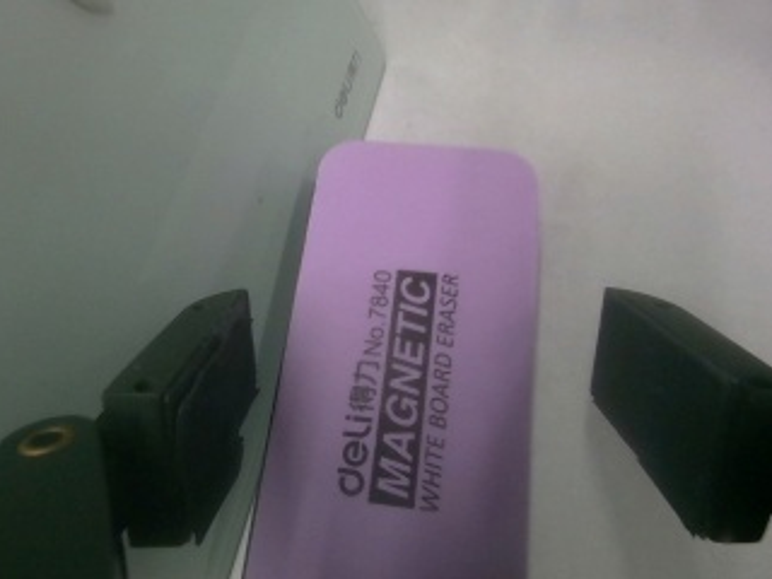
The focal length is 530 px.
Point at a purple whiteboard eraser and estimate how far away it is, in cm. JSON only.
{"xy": [394, 500], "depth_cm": 9.7}
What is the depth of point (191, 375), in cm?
6.7
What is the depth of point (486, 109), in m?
0.156
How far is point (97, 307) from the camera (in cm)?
8.4
